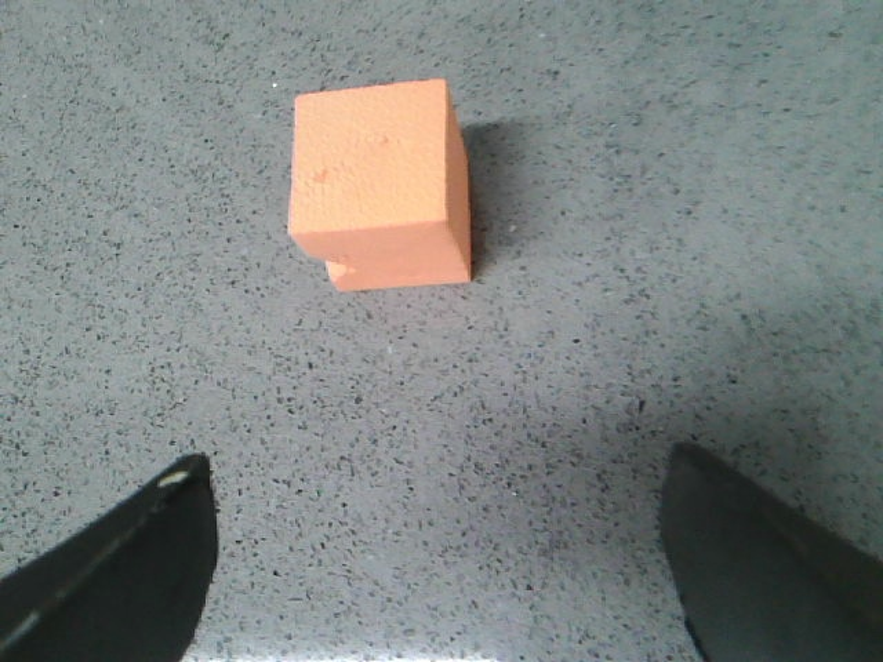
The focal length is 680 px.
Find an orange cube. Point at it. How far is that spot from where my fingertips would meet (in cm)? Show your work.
Where the fingertips would meet: at (454, 501), depth ≈ 11.7 cm
Orange cube: at (378, 210), depth ≈ 24.3 cm
Ahead = object depth - fingertip depth = 24.3 - 11.7 = 12.6 cm
Right of the fingertips ≈ -2.4 cm
Down from the fingertips ≈ -6.9 cm
Total distance = √(ahead² + right² + down²) = √(12.6² + (-2.4)² + (-6.9)²) = 14.6 cm
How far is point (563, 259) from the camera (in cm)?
29.1
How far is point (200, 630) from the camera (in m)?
0.269
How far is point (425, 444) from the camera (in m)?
0.276
